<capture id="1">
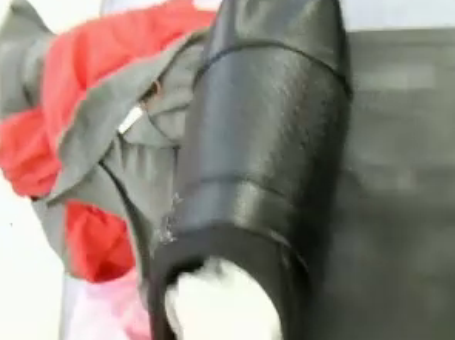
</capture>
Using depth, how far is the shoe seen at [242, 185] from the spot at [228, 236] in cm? 2.4
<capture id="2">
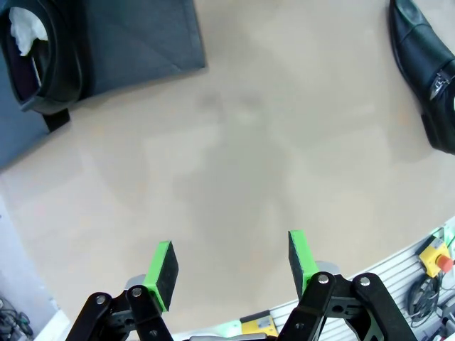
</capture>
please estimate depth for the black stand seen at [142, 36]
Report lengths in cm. 24.7
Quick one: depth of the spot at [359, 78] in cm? 32.6
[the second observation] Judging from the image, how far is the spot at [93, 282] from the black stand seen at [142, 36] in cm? 39.5
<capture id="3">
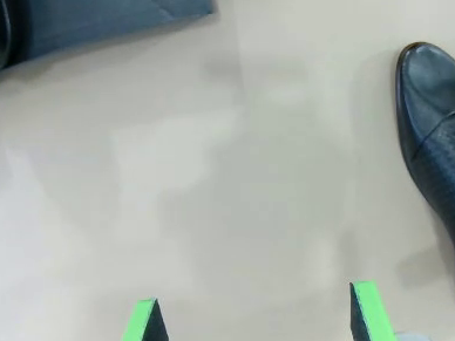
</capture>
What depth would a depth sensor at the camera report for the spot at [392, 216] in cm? 34.7
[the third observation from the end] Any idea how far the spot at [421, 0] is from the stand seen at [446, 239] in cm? 117.4
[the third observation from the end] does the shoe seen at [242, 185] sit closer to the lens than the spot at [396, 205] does yes
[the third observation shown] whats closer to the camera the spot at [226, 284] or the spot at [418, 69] spot at [418, 69]
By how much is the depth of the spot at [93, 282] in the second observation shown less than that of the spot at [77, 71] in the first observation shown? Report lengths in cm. 26.2
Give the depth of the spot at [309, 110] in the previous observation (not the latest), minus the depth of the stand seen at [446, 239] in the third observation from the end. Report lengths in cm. 5.4
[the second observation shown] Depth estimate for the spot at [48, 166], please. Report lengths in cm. 34.4
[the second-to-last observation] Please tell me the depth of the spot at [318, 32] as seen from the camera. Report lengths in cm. 31.4
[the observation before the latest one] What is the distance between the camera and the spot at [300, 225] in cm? 36.6
